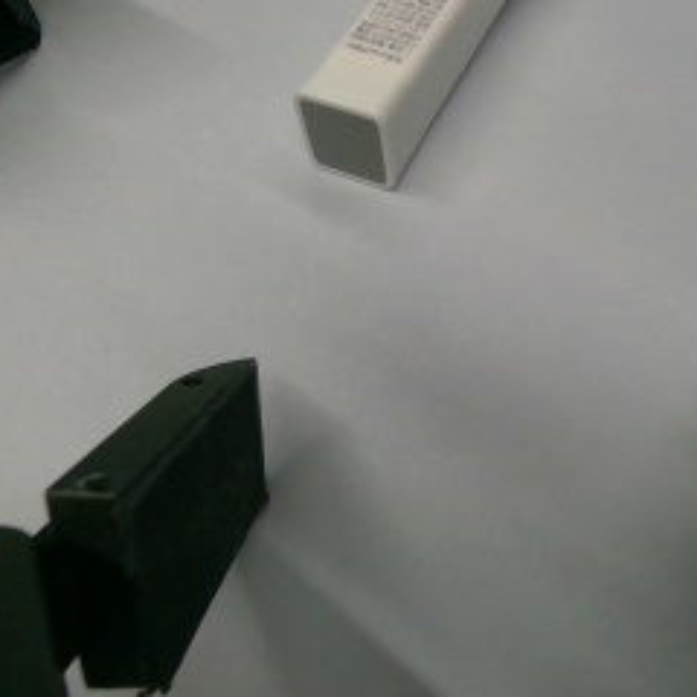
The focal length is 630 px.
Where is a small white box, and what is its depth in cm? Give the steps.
Location: (373, 97)
Opposite edges: (344, 41), (443, 102)
Size in pixels = √((443 − 344)² + (102 − 41)²) = 116 px
True size ≈ 2.3 cm
Distance from the camera = focal length × true size / size in pixels = 630 × 2.3 / 116 = 12.5 cm
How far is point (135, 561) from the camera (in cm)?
5.4
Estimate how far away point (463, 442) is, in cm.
10.4
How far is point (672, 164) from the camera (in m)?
0.134
